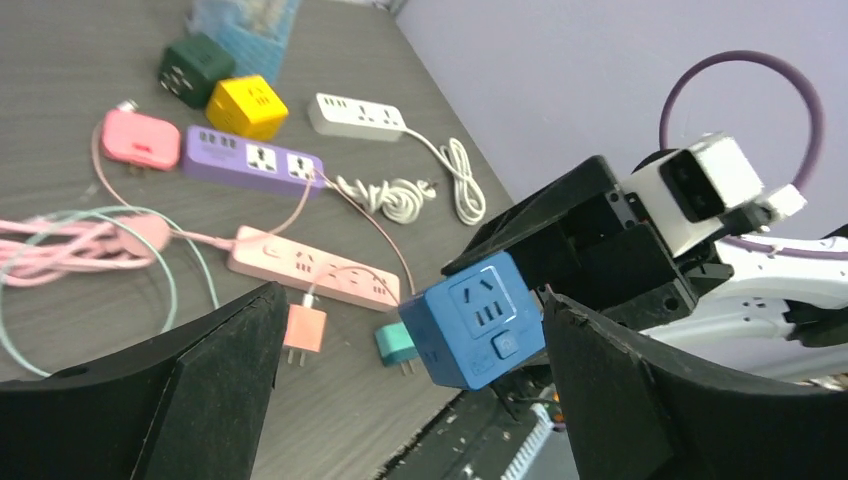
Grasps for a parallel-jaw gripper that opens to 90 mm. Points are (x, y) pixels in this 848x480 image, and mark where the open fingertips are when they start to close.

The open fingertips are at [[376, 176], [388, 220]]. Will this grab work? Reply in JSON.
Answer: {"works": true}

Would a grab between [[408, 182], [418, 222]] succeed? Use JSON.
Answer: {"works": false, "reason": "slips"}

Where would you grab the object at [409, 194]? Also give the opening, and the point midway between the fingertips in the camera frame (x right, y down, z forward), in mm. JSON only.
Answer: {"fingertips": [[374, 178], [385, 222]], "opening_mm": 73, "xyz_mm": [-63, -59, 615]}

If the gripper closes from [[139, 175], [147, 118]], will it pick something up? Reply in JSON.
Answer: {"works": true}

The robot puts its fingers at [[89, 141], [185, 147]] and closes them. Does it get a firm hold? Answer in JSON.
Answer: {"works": false, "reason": "blocked"}

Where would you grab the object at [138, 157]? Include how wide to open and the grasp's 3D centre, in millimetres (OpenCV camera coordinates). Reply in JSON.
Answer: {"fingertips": [[101, 109], [136, 179]], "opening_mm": 86, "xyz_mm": [-310, -98, 434]}

